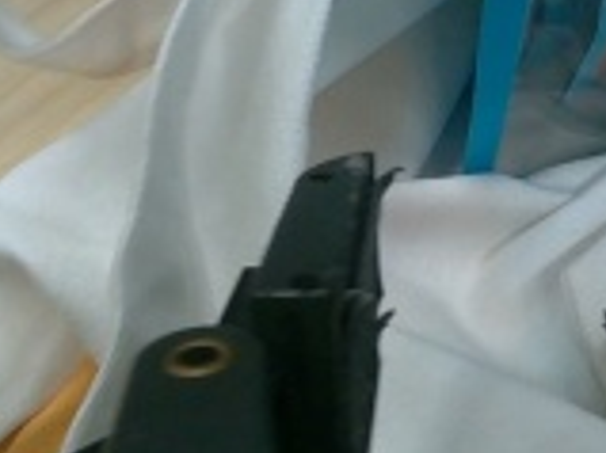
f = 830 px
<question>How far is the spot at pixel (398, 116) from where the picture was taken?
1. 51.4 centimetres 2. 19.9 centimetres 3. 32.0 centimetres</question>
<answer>2</answer>
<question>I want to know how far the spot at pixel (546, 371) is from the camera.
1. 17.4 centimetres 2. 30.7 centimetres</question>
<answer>1</answer>
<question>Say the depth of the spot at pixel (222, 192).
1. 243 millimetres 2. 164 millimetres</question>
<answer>2</answer>
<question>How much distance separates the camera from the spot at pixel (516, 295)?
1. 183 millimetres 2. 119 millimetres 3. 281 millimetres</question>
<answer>1</answer>
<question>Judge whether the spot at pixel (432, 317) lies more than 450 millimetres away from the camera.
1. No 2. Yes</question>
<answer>1</answer>
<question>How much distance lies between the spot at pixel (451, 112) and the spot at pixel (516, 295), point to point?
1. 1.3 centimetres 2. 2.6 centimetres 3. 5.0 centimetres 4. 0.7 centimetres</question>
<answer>3</answer>
